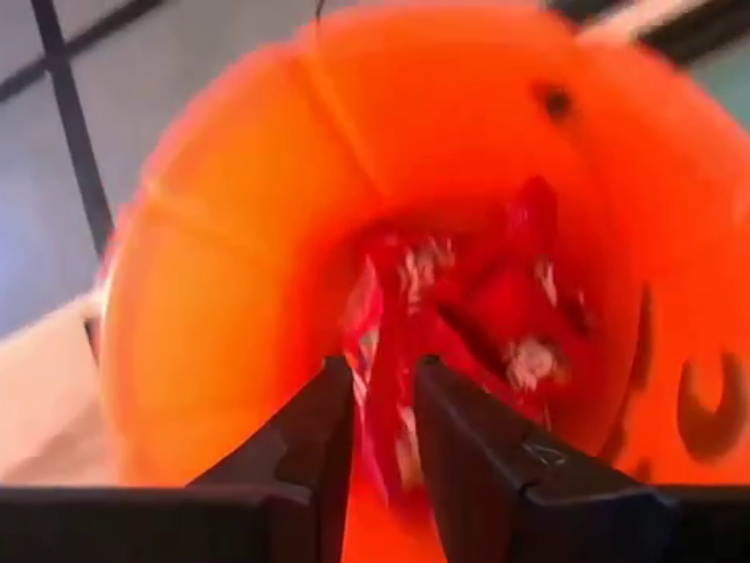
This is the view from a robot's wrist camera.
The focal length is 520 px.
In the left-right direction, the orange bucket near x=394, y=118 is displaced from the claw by 0.3 inches right.
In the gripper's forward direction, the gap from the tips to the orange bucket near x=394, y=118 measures 3.3 inches.
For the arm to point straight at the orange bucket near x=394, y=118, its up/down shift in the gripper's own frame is 2.0 inches up.
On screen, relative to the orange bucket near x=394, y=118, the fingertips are lower.
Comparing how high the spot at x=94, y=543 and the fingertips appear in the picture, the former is lower.
